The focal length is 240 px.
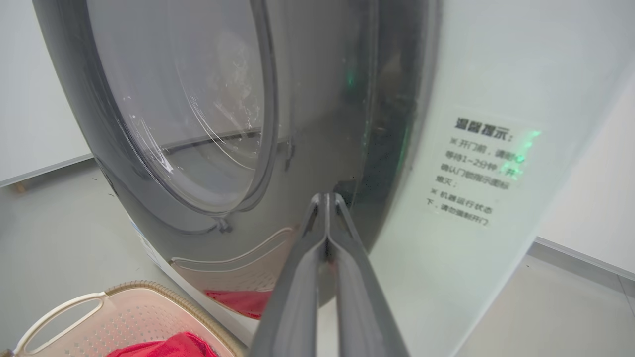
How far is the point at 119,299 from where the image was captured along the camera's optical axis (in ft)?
1.216

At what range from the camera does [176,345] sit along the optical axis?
30.9 cm

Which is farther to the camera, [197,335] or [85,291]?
[85,291]

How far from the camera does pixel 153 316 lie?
14.81 inches

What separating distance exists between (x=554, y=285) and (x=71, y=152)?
1548 mm

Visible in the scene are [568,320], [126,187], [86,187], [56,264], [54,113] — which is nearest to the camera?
[126,187]

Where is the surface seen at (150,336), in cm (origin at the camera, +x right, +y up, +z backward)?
(-27.1, -22.9, -38.7)

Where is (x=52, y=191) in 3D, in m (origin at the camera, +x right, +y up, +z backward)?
(-0.981, 0.021, -0.866)

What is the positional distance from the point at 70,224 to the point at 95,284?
33.9 centimetres

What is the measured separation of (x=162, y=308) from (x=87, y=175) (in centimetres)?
97.5

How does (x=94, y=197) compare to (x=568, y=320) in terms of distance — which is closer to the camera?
(x=568, y=320)

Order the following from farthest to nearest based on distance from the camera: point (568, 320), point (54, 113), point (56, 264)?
point (54, 113) > point (56, 264) > point (568, 320)

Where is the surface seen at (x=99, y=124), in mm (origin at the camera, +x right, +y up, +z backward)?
(-295, 100, -323)

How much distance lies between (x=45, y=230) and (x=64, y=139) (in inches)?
12.61

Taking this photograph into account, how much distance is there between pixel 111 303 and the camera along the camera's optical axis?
368mm

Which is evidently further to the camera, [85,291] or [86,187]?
[86,187]

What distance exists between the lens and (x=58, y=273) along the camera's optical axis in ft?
1.872

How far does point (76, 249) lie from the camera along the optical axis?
649mm

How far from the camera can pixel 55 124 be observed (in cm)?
75.5

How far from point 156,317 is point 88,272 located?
0.373 m

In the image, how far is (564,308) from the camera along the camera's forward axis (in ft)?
1.694

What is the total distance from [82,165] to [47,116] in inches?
14.39

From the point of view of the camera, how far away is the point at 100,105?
1.016 ft
